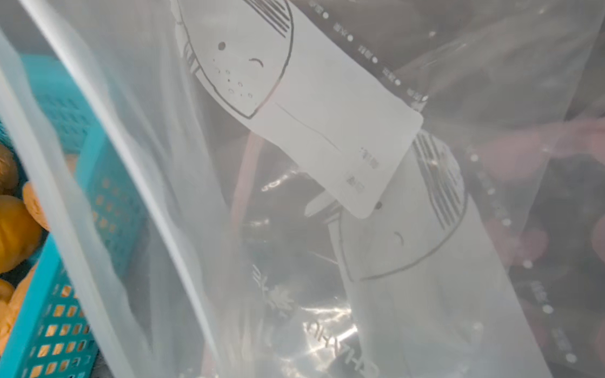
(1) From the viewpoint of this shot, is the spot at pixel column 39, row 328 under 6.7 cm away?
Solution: No.
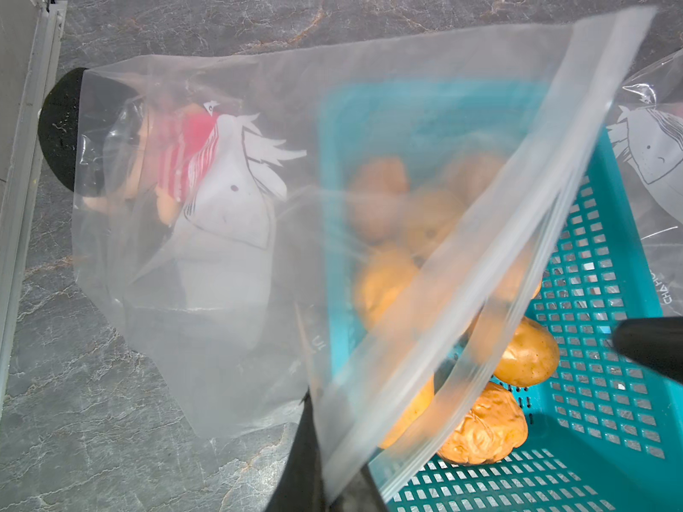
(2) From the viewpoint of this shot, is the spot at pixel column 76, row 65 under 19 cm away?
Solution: No.
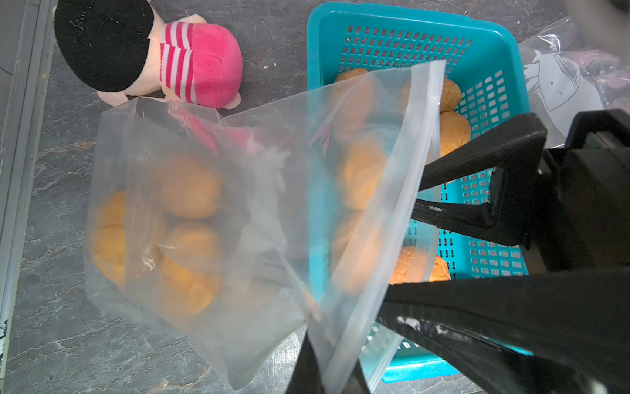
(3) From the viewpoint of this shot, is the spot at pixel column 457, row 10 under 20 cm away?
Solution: No.
